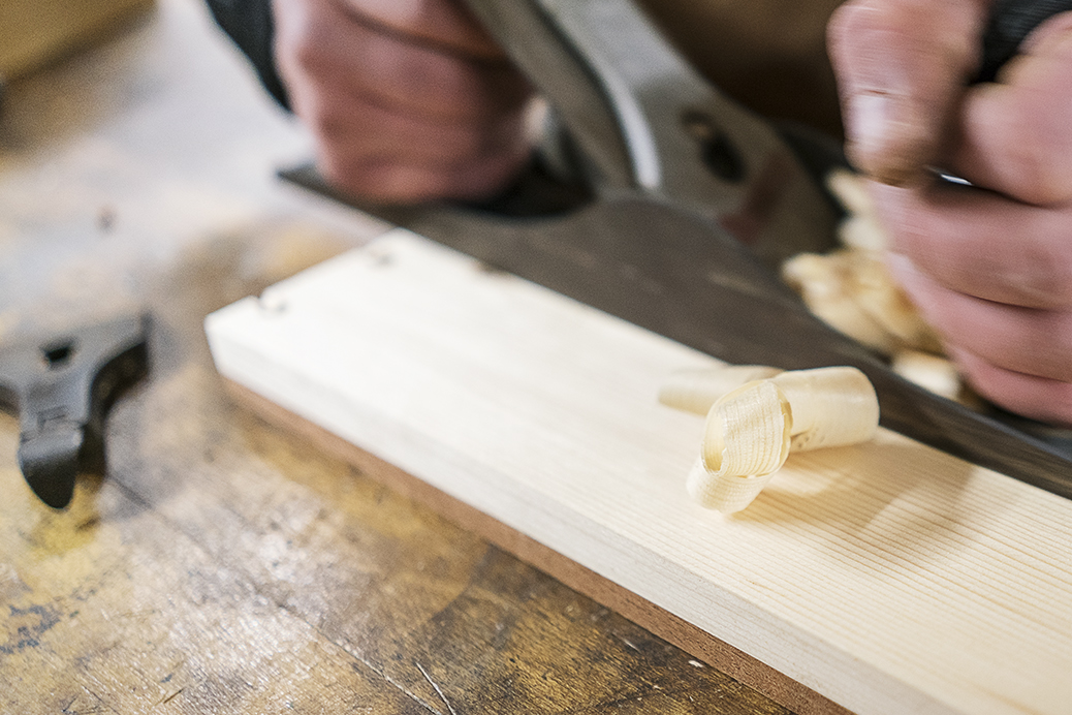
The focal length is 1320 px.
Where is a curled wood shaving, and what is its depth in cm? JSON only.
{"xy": [775, 428], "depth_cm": 29.2}
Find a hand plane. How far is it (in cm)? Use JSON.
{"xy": [713, 198], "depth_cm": 37.7}
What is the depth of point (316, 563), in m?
0.313
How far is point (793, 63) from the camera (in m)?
0.556
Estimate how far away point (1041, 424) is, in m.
0.308
